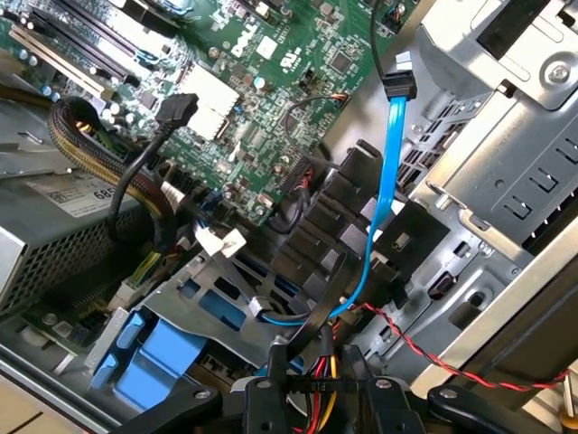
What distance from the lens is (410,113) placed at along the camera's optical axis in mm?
282

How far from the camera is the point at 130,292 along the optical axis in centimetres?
24.3

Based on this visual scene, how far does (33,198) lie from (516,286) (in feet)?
0.81

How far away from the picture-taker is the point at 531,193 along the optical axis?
0.646ft

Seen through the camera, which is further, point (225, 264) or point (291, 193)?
point (291, 193)

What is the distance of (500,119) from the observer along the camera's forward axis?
7.55 inches

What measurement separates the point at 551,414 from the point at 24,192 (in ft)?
1.57

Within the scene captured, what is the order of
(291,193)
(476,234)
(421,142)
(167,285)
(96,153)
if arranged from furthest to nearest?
(291,193)
(421,142)
(96,153)
(167,285)
(476,234)

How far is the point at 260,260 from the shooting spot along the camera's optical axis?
0.879ft

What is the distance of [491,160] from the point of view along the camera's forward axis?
0.20 m

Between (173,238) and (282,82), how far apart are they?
0.15 metres

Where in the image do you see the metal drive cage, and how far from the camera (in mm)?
(217, 303), 224 mm

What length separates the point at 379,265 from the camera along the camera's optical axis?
207mm

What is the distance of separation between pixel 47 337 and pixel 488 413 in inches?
9.02

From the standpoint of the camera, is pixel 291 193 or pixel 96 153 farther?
pixel 291 193

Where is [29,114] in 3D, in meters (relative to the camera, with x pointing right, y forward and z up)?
(-0.205, 0.278, 0.084)

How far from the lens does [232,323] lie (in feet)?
0.72

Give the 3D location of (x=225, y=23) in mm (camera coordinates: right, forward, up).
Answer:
(-49, 274, 154)
